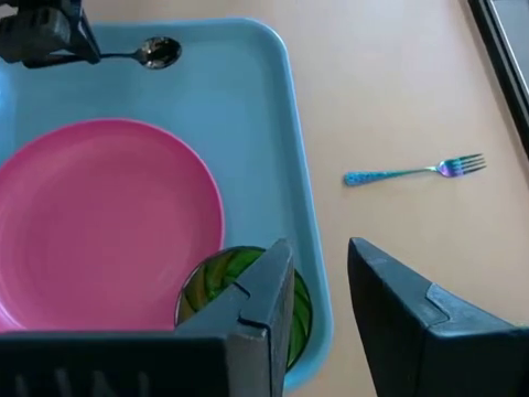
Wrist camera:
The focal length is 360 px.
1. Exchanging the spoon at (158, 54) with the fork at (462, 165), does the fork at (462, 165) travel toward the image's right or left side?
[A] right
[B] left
B
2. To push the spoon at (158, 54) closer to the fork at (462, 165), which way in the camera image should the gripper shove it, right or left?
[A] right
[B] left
A
